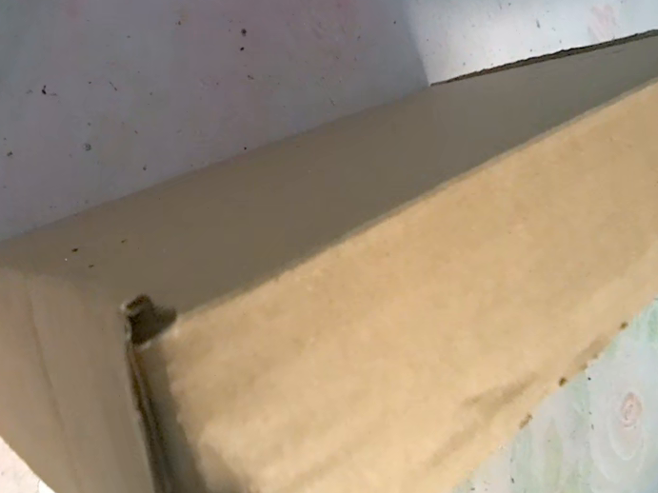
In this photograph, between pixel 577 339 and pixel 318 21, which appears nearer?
pixel 577 339

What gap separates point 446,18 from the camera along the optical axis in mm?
400

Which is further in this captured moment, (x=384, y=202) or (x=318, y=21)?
(x=318, y=21)

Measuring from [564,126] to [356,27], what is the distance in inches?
8.21

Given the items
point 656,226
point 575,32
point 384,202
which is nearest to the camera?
point 384,202

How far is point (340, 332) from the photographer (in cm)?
10.9

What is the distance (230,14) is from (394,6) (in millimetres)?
115

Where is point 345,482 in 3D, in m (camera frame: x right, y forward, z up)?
(0.001, 0.111, -0.035)

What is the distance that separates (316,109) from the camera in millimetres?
327

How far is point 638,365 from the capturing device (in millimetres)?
557

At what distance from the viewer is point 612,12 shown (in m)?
0.543

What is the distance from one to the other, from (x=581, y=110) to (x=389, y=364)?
87 millimetres

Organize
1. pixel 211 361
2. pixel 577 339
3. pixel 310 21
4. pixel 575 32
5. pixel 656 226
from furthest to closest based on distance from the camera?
1. pixel 575 32
2. pixel 310 21
3. pixel 656 226
4. pixel 577 339
5. pixel 211 361

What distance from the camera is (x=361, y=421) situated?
4.46 inches

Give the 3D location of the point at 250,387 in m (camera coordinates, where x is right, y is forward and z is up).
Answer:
(-0.013, 0.096, -0.019)

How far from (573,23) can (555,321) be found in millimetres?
401

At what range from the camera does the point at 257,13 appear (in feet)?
0.990

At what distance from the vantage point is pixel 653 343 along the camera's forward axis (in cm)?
57.7

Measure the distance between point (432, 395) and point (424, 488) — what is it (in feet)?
0.052

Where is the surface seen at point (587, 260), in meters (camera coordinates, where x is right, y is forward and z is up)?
(0.058, 0.169, -0.002)

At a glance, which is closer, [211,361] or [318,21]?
[211,361]

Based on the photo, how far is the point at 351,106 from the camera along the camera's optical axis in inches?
13.56
